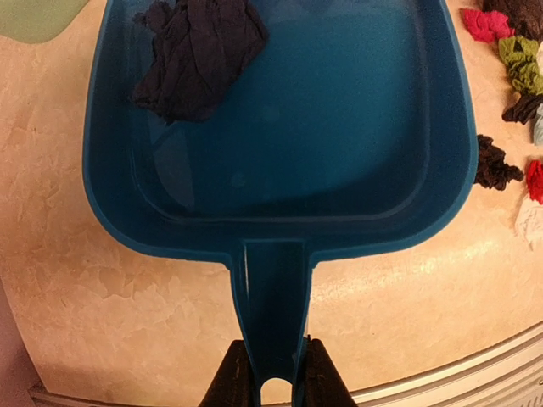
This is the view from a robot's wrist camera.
What's the camera depth reading for the surface at x=121, y=247? [centimetres] Leave out the unit.
Answer: 21.9
Estimate depth: the surface at x=140, y=389. [centimetres] Leave out the unit.
Answer: 22.9
How much is the distance from the surface at x=121, y=247 to the surface at x=285, y=207? [centimetres] Leave out the unit.
Answer: 17.9
Would you say the surface at x=462, y=174 is behind the surface at x=420, y=305, depth-wise, from the camera's view? Reply YES or NO.
Answer: NO.
